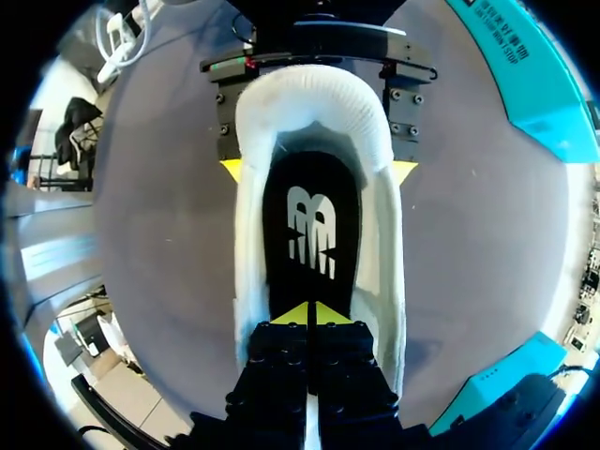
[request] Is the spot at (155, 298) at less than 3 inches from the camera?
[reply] no
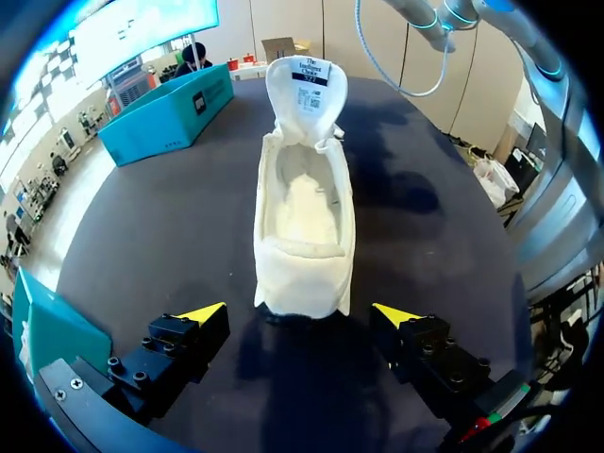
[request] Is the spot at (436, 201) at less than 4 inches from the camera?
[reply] no
